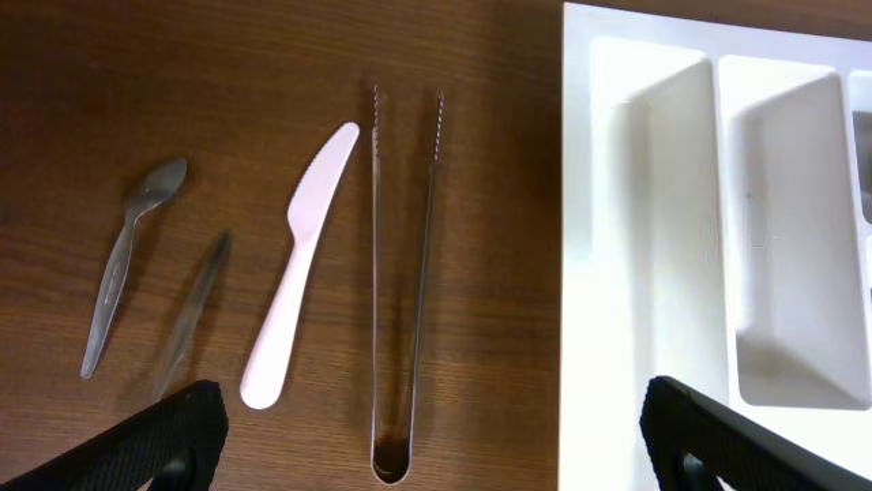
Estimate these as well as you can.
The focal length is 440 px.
In this image, the white plastic knife near 301,259 sits on the gripper's left.
Straight-line range from the fingertips to the metal spoon near 126,259: 0.232 m.
The gripper's remaining advance to be level with the white plastic knife near 301,259 is 0.154 m.
